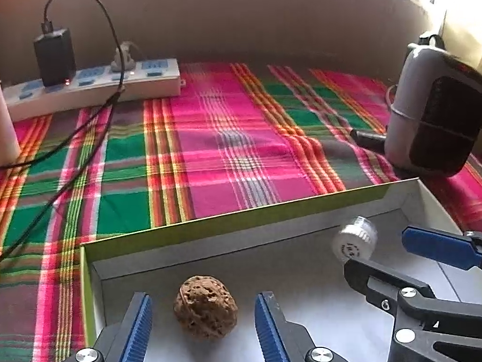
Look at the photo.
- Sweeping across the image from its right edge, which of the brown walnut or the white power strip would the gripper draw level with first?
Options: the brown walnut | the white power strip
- the brown walnut
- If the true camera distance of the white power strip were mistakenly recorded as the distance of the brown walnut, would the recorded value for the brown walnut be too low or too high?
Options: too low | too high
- too high
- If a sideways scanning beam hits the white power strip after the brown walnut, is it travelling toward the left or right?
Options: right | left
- left
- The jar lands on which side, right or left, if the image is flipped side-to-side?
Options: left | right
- left
